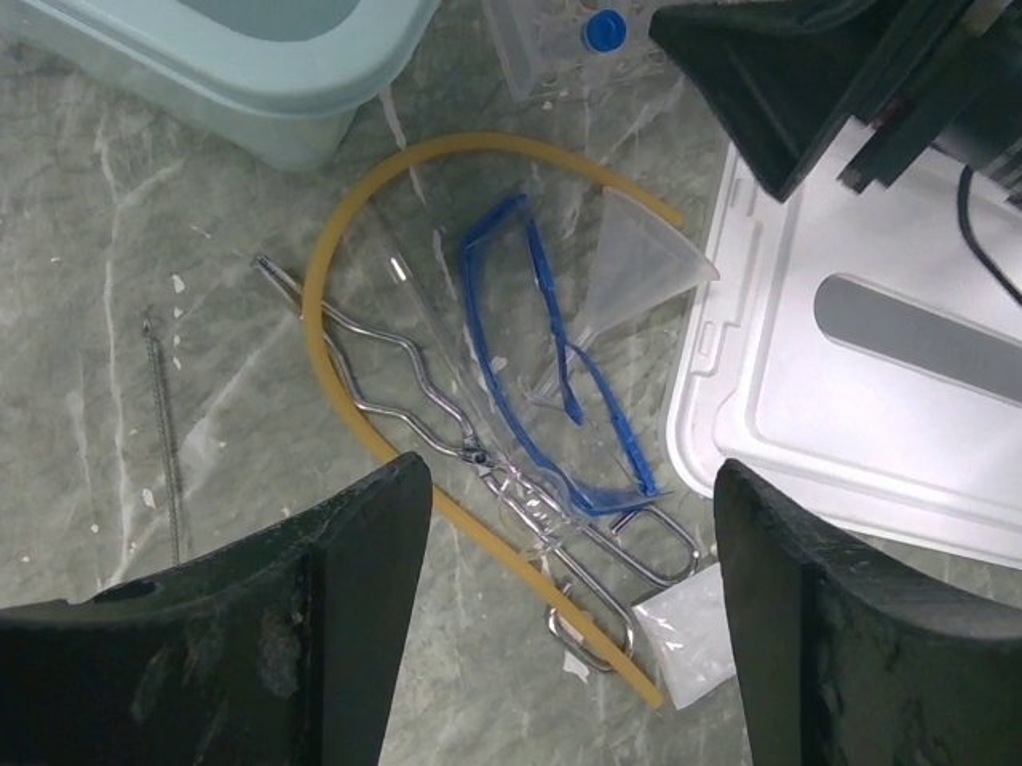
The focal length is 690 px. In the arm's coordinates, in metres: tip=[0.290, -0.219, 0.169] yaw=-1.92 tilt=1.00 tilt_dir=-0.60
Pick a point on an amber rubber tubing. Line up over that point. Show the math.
Amber rubber tubing: at (462, 142)
Where the gripper would land: (452, 447)
Error right in the image ≈ 0.000 m
Error up in the image ≈ 0.132 m
Image right, in the arm's axes = (cos(yaw), sin(yaw)) = (cos(-1.92), sin(-1.92)) = (-0.342, -0.940)
Image up, in the arm's axes = (-sin(yaw), cos(yaw)) = (0.940, -0.342)
Move = error right · image right + error up · image up = 0.000 · (-0.342, -0.940) + 0.132 · (0.940, -0.342) = (0.124, -0.045) m
New position = tip + move = (0.290, -0.219) + (0.124, -0.045) = (0.414, -0.264) m
Distance to move = √(0.124² + (-0.045)²) = 0.132 m
Lined up already (within 0.02 m)? 0.132 ≥ 0.02, so no
